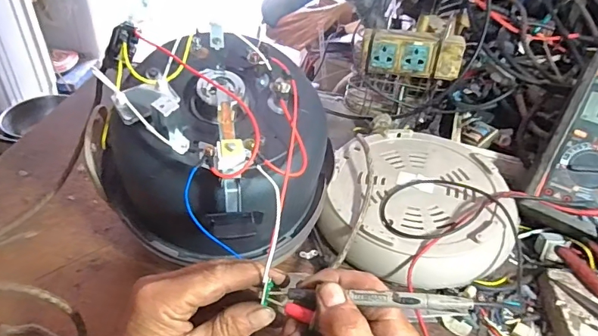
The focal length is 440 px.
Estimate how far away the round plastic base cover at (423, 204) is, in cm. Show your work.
Endpoints: (317, 221), (519, 221)
Actual span: about 23.1 cm
Span in pixels = 519 - 317 = 202 px
Distance = focal length * actual span / span in pixels = 440 * 23.1 / 202 = 50.3 cm
